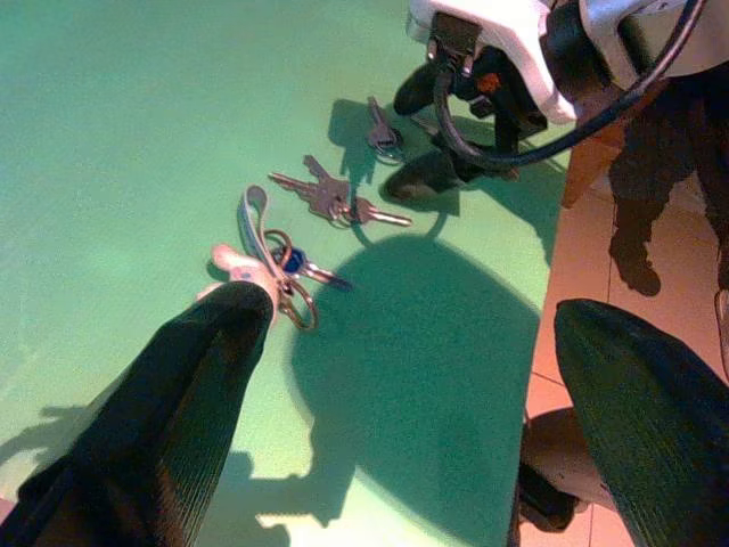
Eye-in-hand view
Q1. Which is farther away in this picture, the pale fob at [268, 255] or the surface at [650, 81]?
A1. the pale fob at [268, 255]

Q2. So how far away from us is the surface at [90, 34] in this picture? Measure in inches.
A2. around 11.9 in

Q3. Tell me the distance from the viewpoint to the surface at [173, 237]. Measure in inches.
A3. around 9.5 in

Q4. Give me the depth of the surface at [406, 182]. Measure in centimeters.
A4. around 27.7 cm

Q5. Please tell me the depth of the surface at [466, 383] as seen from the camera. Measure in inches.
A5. around 9.5 in

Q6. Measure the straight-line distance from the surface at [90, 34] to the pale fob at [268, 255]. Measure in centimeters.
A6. around 21.3 cm

